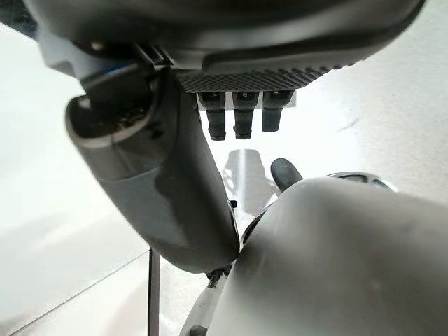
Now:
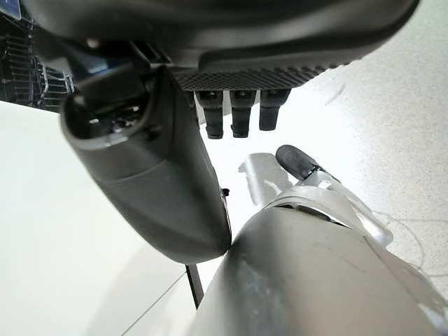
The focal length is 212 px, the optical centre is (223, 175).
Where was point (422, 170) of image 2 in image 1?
hidden
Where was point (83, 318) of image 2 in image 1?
[38, 275]
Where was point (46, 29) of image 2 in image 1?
on the gripper
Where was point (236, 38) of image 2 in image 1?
on the gripper
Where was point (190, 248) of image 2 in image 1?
on the gripper
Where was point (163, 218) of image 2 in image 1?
on the gripper
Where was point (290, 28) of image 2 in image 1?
on the gripper
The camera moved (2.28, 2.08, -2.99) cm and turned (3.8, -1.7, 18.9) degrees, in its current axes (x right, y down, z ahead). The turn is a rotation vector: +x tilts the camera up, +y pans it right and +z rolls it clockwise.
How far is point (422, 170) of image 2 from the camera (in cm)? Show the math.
In image 1: hidden, so can't triangulate
Depth by eye ≈ 57.2 cm
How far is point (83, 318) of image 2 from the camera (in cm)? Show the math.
In image 1: (38, 275)
Lens distortion: small
With the camera's turn undone = (38, 275) rotated by (-3.8, 1.7, -18.9) degrees = (86, 346)
Parallax in y = 346 − 318 = 28 px
Pixels from centre = 346 − 175 = 171 px
Depth = (focal length × move down − pixels from centre × move ahead) / parallax = (212 × 2.08 − 171 × (-2.99)) / 28 = (440.96 − (-511.29)) / 28 = 952.25 / 28 = 34.0 cm
